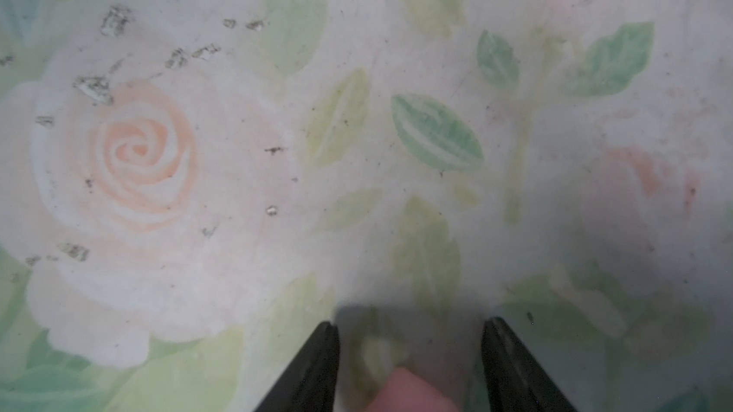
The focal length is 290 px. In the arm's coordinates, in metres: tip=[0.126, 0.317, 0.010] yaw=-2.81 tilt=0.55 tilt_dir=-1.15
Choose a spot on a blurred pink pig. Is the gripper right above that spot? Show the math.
Blurred pink pig: at (410, 393)
Spot straight below the gripper: (403, 328)
Offset right in the picture: about 0.003 m
Offset up in the picture: about -0.019 m
Picture right, in the arm's axes = (cos(yaw), sin(yaw)) = (cos(-2.81), sin(-2.81)) = (-0.946, -0.326)
Picture up, in the arm's axes = (-sin(yaw), cos(yaw)) = (0.326, -0.946)
Move = offset right * picture right + offset up * picture up = 0.003 * (-0.946, -0.326) + (-0.019) * (0.326, -0.946) = (-0.009, 0.017) m
New position = tip + move = (0.126, 0.317) + (-0.009, 0.017) = (0.117, 0.334) m
Distance to move = sqrt((-0.009)^2 + 0.017^2) = 0.019 m
Lined up (within 0.02 m)? 0.019 < 0.02, so yes
